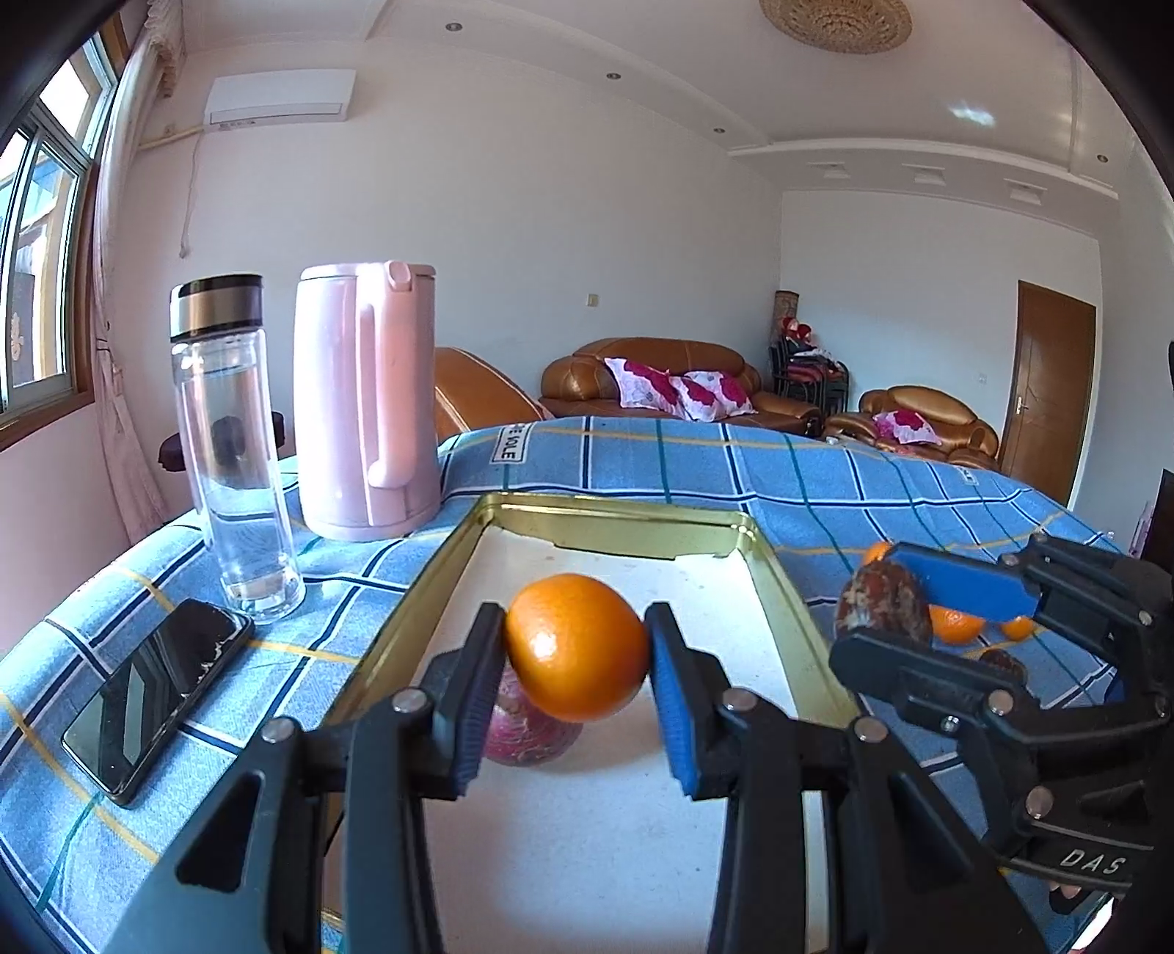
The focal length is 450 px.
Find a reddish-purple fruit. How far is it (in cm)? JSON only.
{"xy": [523, 737], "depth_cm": 14.3}
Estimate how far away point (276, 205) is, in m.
1.49
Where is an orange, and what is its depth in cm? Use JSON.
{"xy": [577, 643], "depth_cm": 9.7}
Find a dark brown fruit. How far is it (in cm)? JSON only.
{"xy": [882, 594], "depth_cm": 9.9}
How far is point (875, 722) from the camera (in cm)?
6.3
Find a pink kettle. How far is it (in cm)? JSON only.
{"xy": [368, 472], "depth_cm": 31.1}
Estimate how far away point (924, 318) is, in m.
2.89
